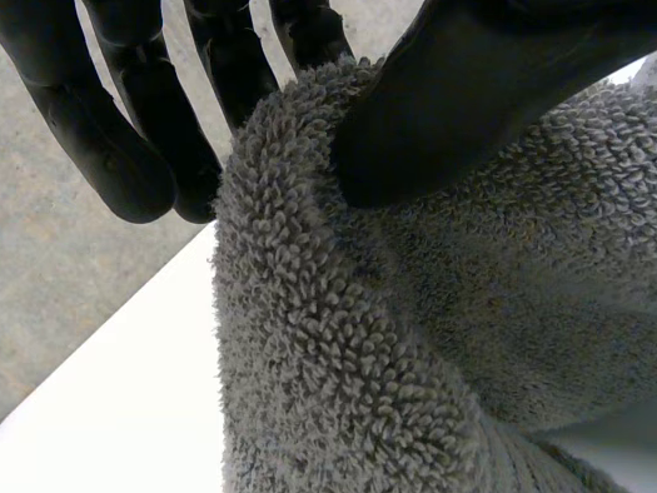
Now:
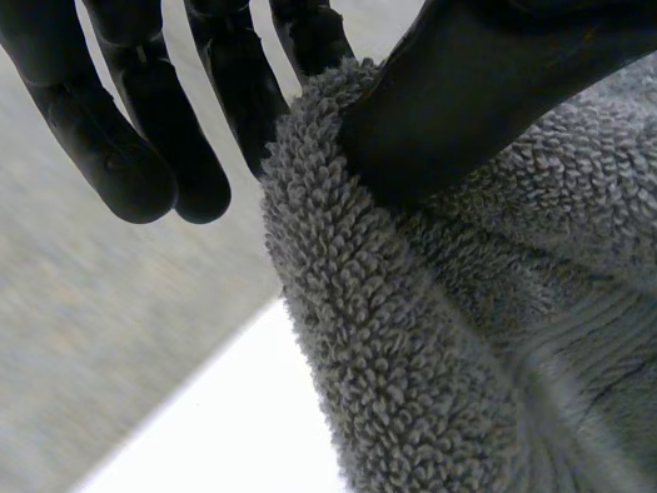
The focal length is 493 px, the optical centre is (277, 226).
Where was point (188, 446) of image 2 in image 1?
[155, 318]
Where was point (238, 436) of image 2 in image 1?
[196, 305]
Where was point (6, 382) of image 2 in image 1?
out of view
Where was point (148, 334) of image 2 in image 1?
[120, 224]
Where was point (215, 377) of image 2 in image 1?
[184, 261]
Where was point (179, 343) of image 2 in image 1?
[151, 232]
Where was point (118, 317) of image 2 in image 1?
[90, 208]
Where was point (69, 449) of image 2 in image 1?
[54, 328]
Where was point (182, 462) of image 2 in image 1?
[149, 331]
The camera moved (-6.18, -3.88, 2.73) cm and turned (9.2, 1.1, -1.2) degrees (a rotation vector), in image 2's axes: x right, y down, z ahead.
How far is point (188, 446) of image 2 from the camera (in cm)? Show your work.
In image 1: (155, 318)
Lens distortion: small
Corrected for the turn = (155, 318) rotated by (-9.2, -1.1, 1.2) degrees = (136, 401)
Shift in x = 136 - 188 = -52 px
Pixels from centre = 136 - 277 = -141 px
Depth = (focal length × move right - pixels from centre × move ahead) / shift = (493 × (-6.18) - (-141) × 2.73) / (-52) = (-3046.74 - (-384.93)) / (-52) = -2661.81 / (-52) = 51.2 cm
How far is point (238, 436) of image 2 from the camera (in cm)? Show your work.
In image 1: (196, 305)
Lens distortion: small
Corrected for the turn = (196, 305) rotated by (-9.2, -1.1, 1.2) degrees = (180, 388)
Shift in x = 180 - 238 = -58 px
Pixels from centre = 180 - 277 = -97 px
Depth = (focal length × move right - pixels from centre × move ahead) / shift = (493 × (-6.18) - (-97) × 2.73) / (-58) = (-3046.74 - (-264.81)) / (-58) = -2781.93 / (-58) = 48.0 cm
